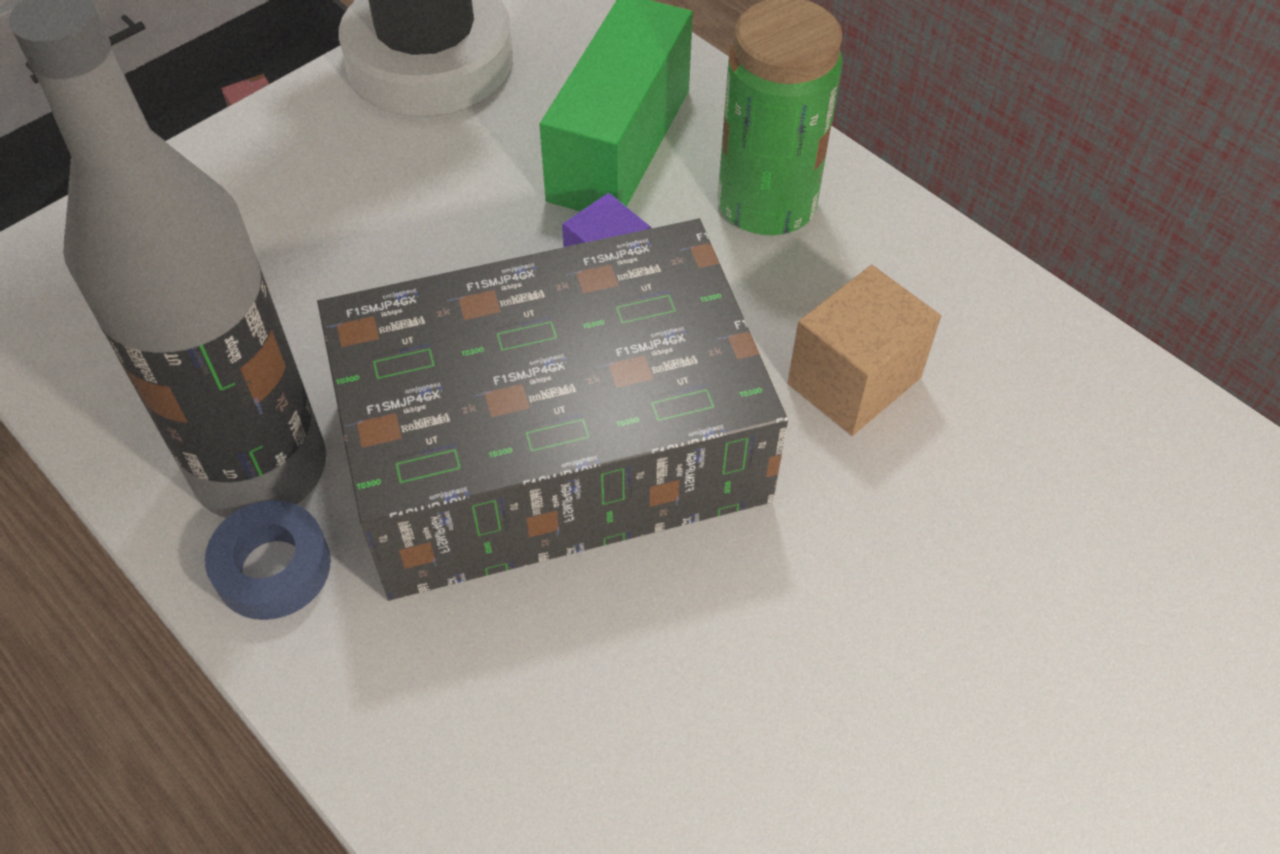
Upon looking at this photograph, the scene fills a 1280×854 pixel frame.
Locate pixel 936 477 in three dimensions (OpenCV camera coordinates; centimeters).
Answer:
(16.6, 2.8, 69.8)

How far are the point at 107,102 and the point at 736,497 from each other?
359 millimetres

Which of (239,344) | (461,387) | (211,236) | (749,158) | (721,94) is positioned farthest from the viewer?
(721,94)

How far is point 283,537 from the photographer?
0.668m

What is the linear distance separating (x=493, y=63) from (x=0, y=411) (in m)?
0.382

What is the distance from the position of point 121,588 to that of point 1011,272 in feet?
4.089

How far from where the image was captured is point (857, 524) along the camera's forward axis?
681 mm

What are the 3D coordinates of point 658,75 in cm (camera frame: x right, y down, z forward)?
(1.2, -22.2, 78.8)

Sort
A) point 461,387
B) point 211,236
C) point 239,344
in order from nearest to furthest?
point 211,236, point 239,344, point 461,387

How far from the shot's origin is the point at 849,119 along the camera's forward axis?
4.427 ft

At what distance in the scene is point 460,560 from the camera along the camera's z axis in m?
0.640

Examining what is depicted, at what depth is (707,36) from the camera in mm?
2209

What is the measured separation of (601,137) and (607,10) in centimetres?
21.9

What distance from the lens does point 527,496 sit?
608 mm

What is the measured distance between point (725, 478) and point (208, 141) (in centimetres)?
44.6

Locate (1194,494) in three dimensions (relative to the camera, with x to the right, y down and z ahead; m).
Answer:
(0.307, 0.037, 0.693)

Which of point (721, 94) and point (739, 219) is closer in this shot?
point (739, 219)

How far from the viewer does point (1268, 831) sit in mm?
589

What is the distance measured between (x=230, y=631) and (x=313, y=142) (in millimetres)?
360

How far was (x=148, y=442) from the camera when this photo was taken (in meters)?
0.708

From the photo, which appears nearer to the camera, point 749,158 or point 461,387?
point 461,387

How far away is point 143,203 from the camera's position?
1.661 feet
